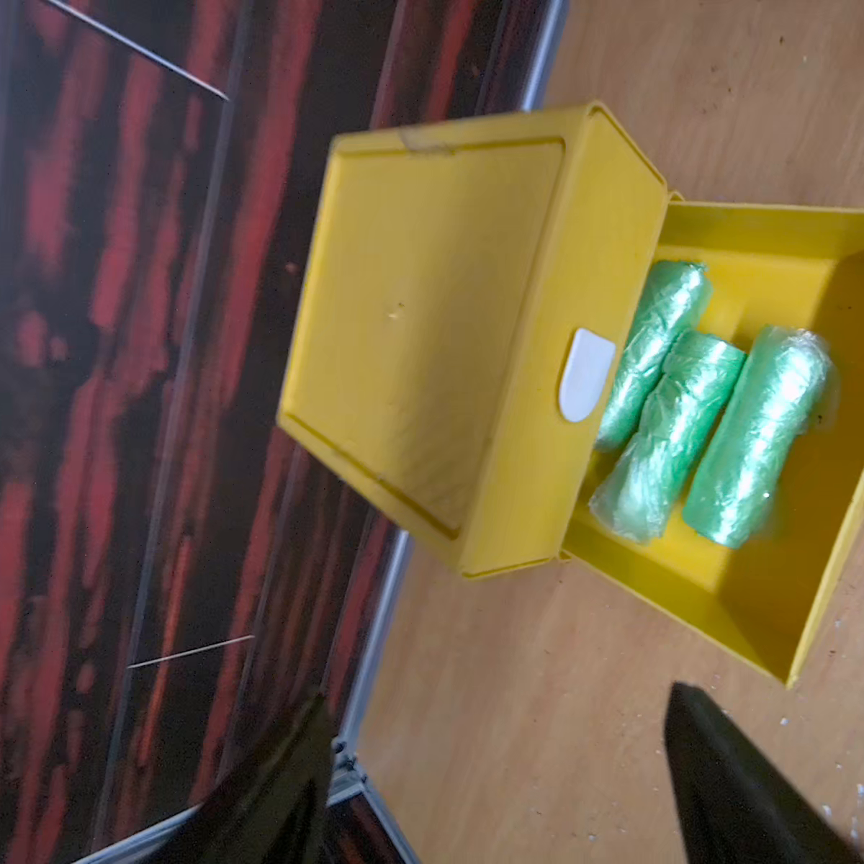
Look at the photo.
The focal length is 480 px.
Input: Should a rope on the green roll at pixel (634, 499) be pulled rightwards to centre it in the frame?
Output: No.
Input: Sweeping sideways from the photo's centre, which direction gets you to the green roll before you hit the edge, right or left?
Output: Right.
